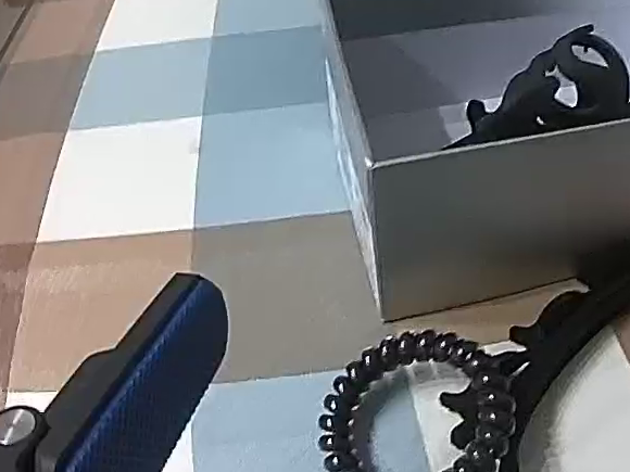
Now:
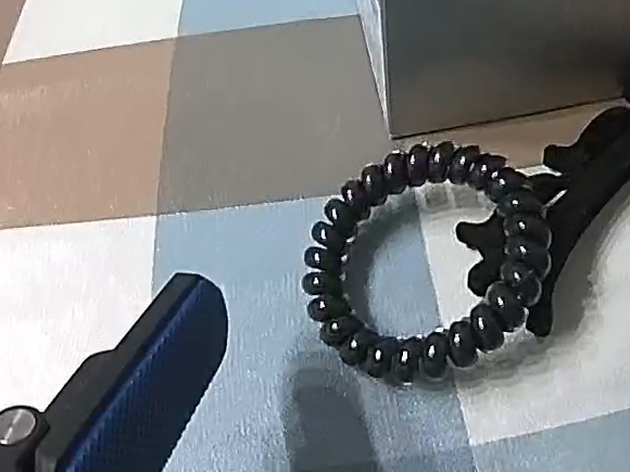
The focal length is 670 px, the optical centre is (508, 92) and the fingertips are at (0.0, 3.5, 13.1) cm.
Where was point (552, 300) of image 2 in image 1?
[518, 452]
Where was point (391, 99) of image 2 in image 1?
[382, 290]
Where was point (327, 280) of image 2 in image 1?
[338, 440]
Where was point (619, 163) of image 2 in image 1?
[572, 336]
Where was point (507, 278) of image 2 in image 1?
[481, 437]
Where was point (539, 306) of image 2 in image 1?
[507, 457]
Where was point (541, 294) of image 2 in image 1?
[508, 449]
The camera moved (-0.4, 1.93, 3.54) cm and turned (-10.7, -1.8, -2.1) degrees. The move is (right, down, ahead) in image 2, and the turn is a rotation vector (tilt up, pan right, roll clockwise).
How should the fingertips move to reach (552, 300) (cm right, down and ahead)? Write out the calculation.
Match in image 1: (518, 452)
Lens distortion: large, but it mostly cancels out here
With the camera's turn undone = (518, 452) rotated by (10.7, 1.8, 2.1) degrees = (528, 305)
Disparity in x = 528 - 552 = -24 px
Pixels from centre = 528 - 508 = 20 px
Depth = (focal length * move right - pixels from centre * move ahead) / disparity = (670 * (-0.4) - 20 * 3.54) / (-24) = (-268 - 70.8) / (-24) = -338.8 / (-24) = 14.1 cm
Right of the camera = (x - centre x) * depth / focal length = (552 - 508) * 14.1 / 670 = 0.9 cm
Down from the camera = (y - centre y) * depth / focal length = (300 - 92) * 14.1 / 670 = 4.4 cm
From the fingertips = (right, down, depth) - fingertips = (0.9, 4.4, 14.1) - (0.0, 3.5, 13.1) = (0.9, 0.9, 1.0) cm
If I closed now, would that point be between the fingertips? maybe
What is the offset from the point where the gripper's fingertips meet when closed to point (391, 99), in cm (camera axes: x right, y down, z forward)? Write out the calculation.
Match in image 1: (382, 290)
Lens distortion: too large to triangulate
Depth by eye ~ 15.3 cm
Right of the camera = (x - centre x) * depth / focal length = (391 - 508) * 15.3 / 670 = -2.7 cm
Down from the camera = (y - centre y) * depth / focal length = (99 - 92) * 15.3 / 670 = 0.2 cm
From the fingertips = (right, down, depth) - fingertips = (-2.7, 0.2, 15.3) - (0.0, 3.5, 13.1) = (-2.7, -3.3, 2.2) cm
If I closed now, would that point be between the fingertips? no
